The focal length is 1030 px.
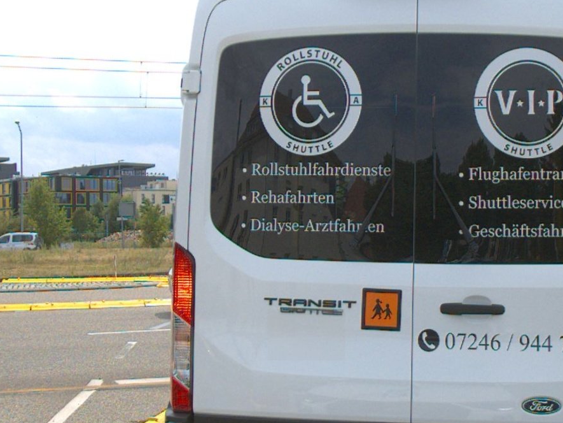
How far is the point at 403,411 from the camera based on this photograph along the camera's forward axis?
376 cm

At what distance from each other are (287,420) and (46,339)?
10.4 metres

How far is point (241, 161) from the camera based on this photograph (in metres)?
4.03

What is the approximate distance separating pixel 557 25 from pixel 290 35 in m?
1.01

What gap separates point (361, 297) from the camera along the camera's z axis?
382cm

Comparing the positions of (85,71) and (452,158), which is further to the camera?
(85,71)

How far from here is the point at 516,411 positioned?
3.73m

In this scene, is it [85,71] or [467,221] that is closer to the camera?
[467,221]

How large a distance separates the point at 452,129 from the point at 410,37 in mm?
381

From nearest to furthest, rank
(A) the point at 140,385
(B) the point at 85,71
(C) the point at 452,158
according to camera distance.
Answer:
(C) the point at 452,158
(A) the point at 140,385
(B) the point at 85,71

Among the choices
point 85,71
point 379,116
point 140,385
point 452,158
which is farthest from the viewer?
point 85,71

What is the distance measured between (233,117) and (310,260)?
618 millimetres

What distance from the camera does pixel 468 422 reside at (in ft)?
12.3

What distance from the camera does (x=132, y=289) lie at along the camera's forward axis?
75.7 feet

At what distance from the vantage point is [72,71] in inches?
1483

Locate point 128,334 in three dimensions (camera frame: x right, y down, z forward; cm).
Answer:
(-210, 161, 1412)

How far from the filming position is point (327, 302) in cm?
383

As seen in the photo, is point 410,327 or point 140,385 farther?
point 140,385

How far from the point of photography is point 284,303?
12.8 ft

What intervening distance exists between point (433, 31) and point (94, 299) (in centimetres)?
1701

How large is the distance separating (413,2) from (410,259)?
0.94m

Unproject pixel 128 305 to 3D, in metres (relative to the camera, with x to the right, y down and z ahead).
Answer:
(-2.75, 1.60, 18.45)

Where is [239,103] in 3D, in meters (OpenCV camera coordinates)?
(-0.16, -0.41, 4.07)
